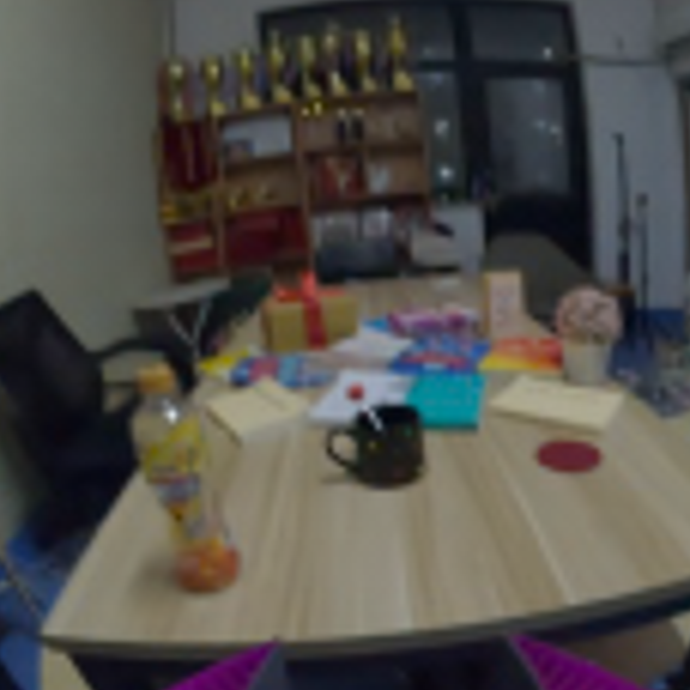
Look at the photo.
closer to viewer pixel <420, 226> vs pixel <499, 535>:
Pixel <499, 535>
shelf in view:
True
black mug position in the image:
<378, 444>
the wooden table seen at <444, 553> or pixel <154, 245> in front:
The wooden table seen at <444, 553>
